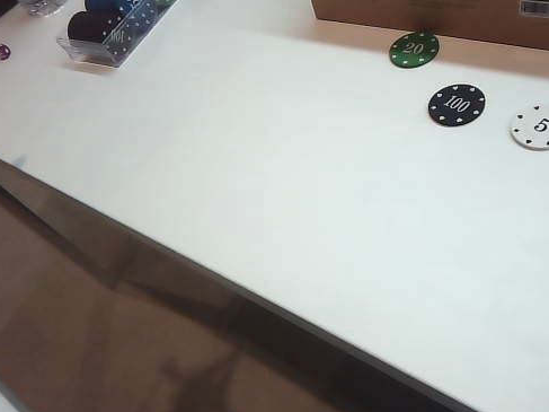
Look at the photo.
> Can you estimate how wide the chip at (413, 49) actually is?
4.0 cm
